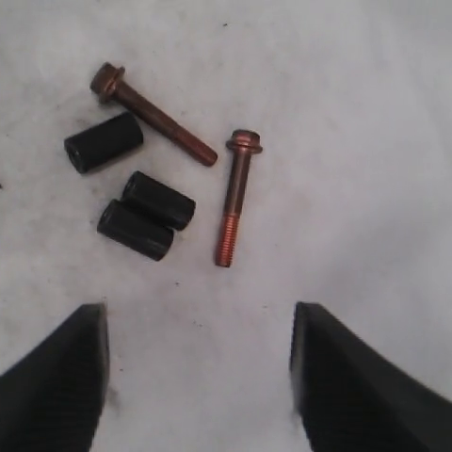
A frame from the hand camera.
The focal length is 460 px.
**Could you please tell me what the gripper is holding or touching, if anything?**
Nothing, it appears empty

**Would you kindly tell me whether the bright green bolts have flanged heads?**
The bolts do have flanged heads, but they are a coppery brown rather than bright green.

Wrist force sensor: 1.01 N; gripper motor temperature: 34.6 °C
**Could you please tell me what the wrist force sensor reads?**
The wrist force sensor reads 1.01 N.

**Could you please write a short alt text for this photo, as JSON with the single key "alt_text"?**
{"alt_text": "Two copper-coloured flanged bolts and three black cylinders on a pale surface, with dark gripper fingers at the bottom edge"}

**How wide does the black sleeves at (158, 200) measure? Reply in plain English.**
Maybe 16 millimetres.

